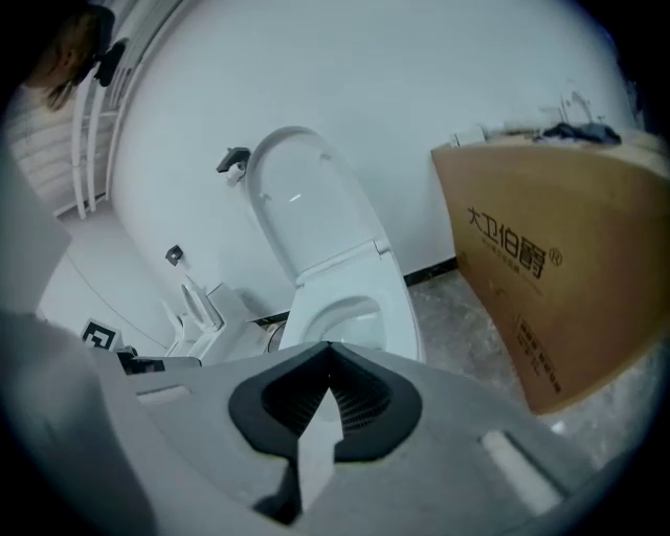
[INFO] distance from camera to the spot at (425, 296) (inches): 31.0
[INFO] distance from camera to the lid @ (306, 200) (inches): 20.2
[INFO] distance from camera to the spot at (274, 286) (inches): 42.8
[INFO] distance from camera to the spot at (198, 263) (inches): 43.3
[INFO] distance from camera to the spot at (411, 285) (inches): 35.4
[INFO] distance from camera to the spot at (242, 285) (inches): 45.1
